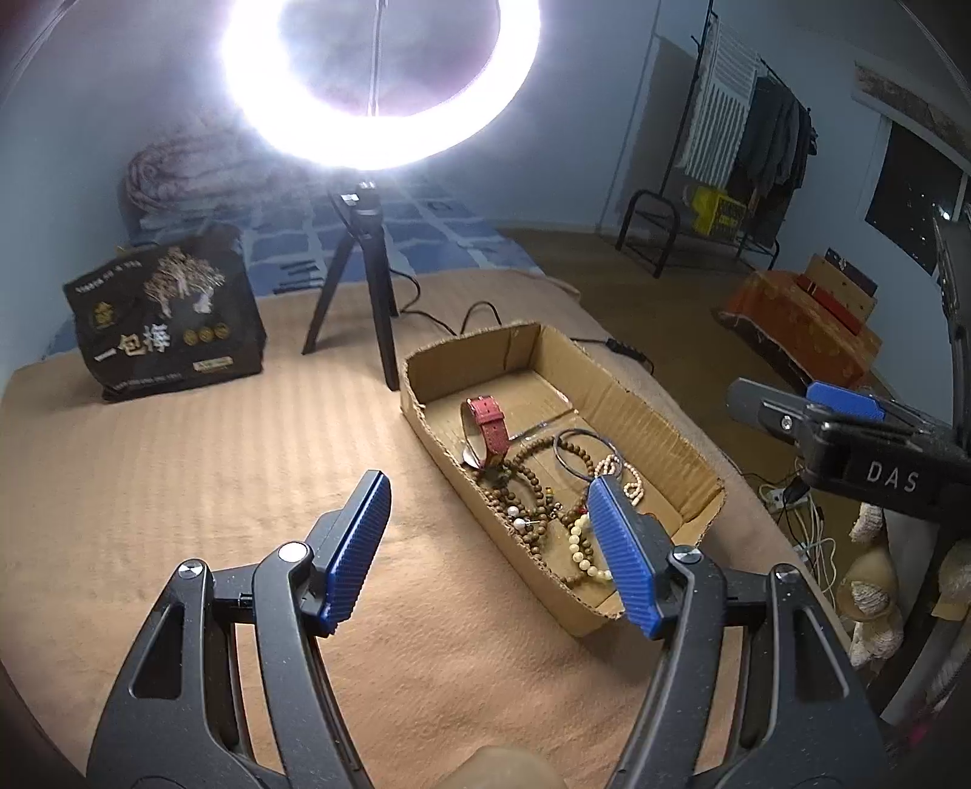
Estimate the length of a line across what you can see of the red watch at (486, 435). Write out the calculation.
Real size: about 5.5 cm
Endpoints: (477, 397), (494, 466)
Size in the image = sqrt((494 - 477)^2 + (466 - 397)^2) = 71 px
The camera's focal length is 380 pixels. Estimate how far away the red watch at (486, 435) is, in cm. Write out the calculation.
Distance from the camera = focal length * real size / size in the image = 380 * 5.5 / 71 = 29.4 cm
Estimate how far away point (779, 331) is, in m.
1.182
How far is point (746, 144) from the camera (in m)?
1.385
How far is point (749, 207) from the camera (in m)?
1.718
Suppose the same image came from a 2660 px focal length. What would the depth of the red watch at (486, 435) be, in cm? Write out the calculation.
Distance from the camera = focal length * real size / size in the image = 2660 * 5.5 / 71 = 206.1 cm
